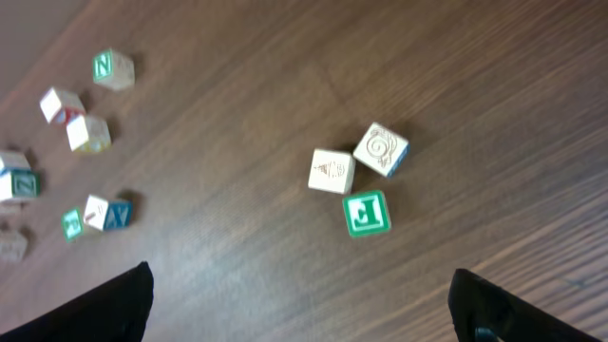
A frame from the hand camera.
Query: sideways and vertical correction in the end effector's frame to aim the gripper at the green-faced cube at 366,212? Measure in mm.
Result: The in-plane displacement from the gripper axis to the green-faced cube at 366,212 amounts to 47 millimeters right and 51 millimeters down.
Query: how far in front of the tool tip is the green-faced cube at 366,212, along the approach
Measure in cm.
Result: The fingertips would draw level with the green-faced cube at 366,212 after a forward move of 12.2 centimeters.
